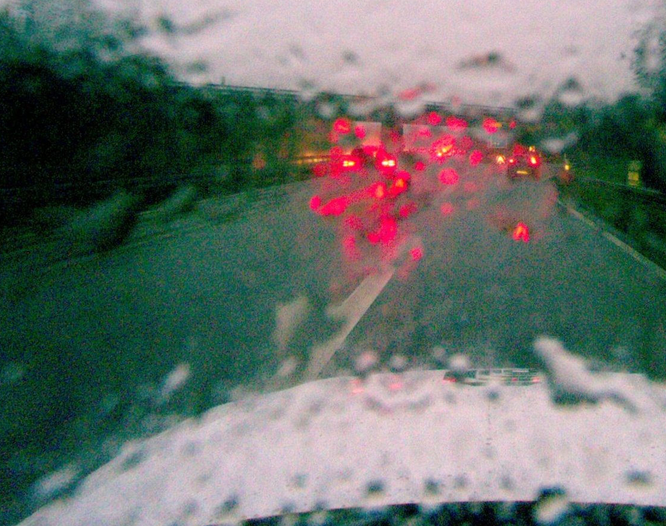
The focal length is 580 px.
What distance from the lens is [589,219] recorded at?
11.7 metres

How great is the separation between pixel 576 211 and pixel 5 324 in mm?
11211

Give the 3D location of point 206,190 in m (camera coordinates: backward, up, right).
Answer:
(-21.45, 2.51, -4.07)

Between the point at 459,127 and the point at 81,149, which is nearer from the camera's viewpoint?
the point at 81,149

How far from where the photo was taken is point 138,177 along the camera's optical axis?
19112 mm

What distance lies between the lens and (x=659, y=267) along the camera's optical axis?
262 inches

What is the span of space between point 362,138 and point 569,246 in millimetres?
9886

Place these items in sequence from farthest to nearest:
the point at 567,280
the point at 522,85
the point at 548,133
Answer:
the point at 522,85 > the point at 548,133 > the point at 567,280

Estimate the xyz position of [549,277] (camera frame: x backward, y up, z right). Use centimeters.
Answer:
(-668, -22, 256)

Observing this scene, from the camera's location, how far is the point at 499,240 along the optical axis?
2855 inches

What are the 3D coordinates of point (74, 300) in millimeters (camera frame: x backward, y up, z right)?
(-7105, -303, -2548)

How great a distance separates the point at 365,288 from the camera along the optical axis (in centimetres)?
673

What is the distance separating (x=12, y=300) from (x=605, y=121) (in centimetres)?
1060

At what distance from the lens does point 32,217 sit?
1483cm

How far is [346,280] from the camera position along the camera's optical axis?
6.97 meters

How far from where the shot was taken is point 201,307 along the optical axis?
642 centimetres

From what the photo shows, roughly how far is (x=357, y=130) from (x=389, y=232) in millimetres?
3186

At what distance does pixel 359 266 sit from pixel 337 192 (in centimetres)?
1017

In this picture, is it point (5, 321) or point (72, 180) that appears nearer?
point (5, 321)

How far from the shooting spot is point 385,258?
8.42 m

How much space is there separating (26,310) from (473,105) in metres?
70.1

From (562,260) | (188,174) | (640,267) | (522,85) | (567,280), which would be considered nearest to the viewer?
(567,280)

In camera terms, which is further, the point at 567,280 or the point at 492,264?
the point at 492,264
